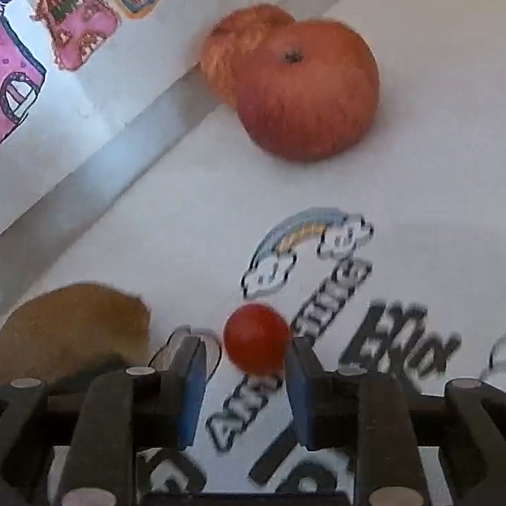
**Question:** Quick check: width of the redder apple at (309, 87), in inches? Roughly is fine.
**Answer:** 3 in

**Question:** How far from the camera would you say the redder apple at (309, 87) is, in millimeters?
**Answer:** 223 mm

